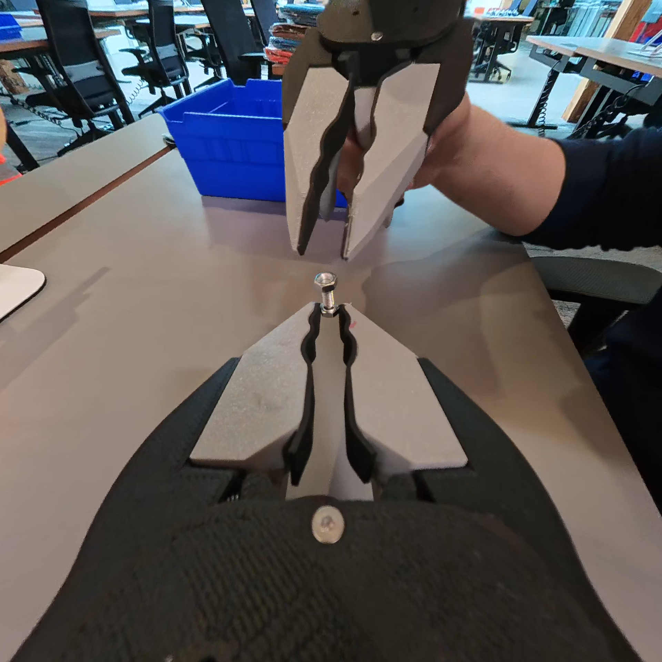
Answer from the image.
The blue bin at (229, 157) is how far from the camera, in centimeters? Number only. 35.7
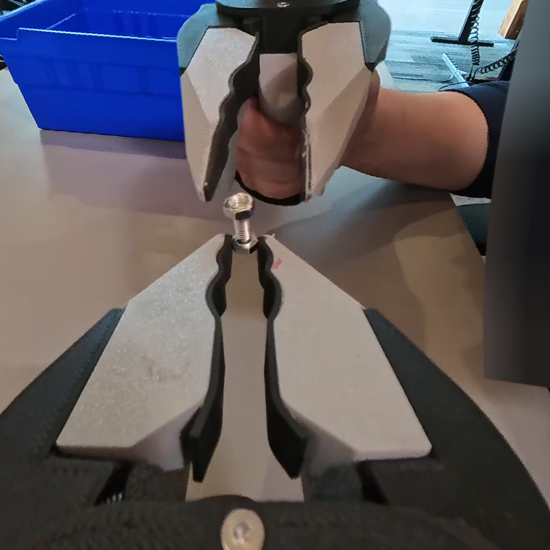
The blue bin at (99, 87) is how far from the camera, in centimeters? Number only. 36.1
